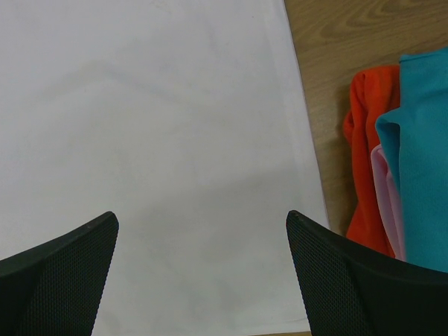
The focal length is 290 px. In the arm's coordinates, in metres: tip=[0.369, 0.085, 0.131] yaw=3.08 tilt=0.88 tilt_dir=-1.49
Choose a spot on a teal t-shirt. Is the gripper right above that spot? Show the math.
Teal t-shirt: at (422, 164)
Going straight down, the gripper lands at: (226, 201)
Offset right in the picture ≈ 0.119 m
Offset up in the picture ≈ 0.027 m
Picture right, in the arm's axes = (cos(yaw), sin(yaw)) = (cos(3.08), sin(3.08)) = (-0.998, 0.062)
Picture up, in the arm's axes = (-sin(yaw), cos(yaw)) = (-0.062, -0.998)
Move = offset right · picture right + offset up · picture up = 0.119 · (-0.998, 0.062) + 0.027 · (-0.062, -0.998) = (-0.120, -0.020) m
Goal = tip + move = (0.369, 0.085) + (-0.120, -0.020) = (0.249, 0.065) m
Length of the move = √((-0.120)² + (-0.020)²) = 0.122 m
Lined up (within 0.02 m)? 0.122 ≥ 0.02, so no
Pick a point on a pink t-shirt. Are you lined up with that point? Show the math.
Pink t-shirt: at (385, 193)
Going straight down, the gripper lands at: (226, 201)
Offset right in the picture ≈ 0.115 m
Offset up in the picture ≈ 0.010 m
Picture right, in the arm's axes = (cos(yaw), sin(yaw)) = (cos(3.08), sin(3.08)) = (-0.998, 0.062)
Picture up, in the arm's axes = (-sin(yaw), cos(yaw)) = (-0.062, -0.998)
Move = offset right · picture right + offset up · picture up = 0.115 · (-0.998, 0.062) + 0.010 · (-0.062, -0.998) = (-0.115, -0.003) m
Goal = tip + move = (0.369, 0.085) + (-0.115, -0.003) = (0.254, 0.082) m
Length of the move = √((-0.115)² + (-0.003)²) = 0.115 m
Lined up (within 0.02 m)? 0.115 ≥ 0.02, so no
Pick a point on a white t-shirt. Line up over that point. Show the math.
White t-shirt: at (143, 134)
Going straight down, the gripper lands at: (226, 201)
Offset right in the picture ≈ -0.077 m
Offset up in the picture ≈ 0.063 m
Picture right, in the arm's axes = (cos(yaw), sin(yaw)) = (cos(3.08), sin(3.08)) = (-0.998, 0.062)
Picture up, in the arm's axes = (-sin(yaw), cos(yaw)) = (-0.062, -0.998)
Move = offset right · picture right + offset up · picture up = -0.077 · (-0.998, 0.062) + 0.063 · (-0.062, -0.998) = (0.073, -0.068) m
Goal = tip + move = (0.369, 0.085) + (0.073, -0.068) = (0.442, 0.017) m
Length of the move = √(0.073² + (-0.068)²) = 0.100 m
Lined up before the move (within 0.02 m)? 0.100 ≥ 0.02, so no
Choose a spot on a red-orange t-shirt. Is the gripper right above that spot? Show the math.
Red-orange t-shirt: at (362, 149)
Going straight down, the gripper lands at: (226, 201)
Offset right in the picture ≈ 0.107 m
Offset up in the picture ≈ 0.042 m
Picture right, in the arm's axes = (cos(yaw), sin(yaw)) = (cos(3.08), sin(3.08)) = (-0.998, 0.062)
Picture up, in the arm's axes = (-sin(yaw), cos(yaw)) = (-0.062, -0.998)
Move = offset right · picture right + offset up · picture up = 0.107 · (-0.998, 0.062) + 0.042 · (-0.062, -0.998) = (-0.109, -0.035) m
Goal = tip + move = (0.369, 0.085) + (-0.109, -0.035) = (0.260, 0.050) m
Length of the move = √((-0.109)² + (-0.035)²) = 0.114 m
Lined up (within 0.02 m)? 0.114 ≥ 0.02, so no
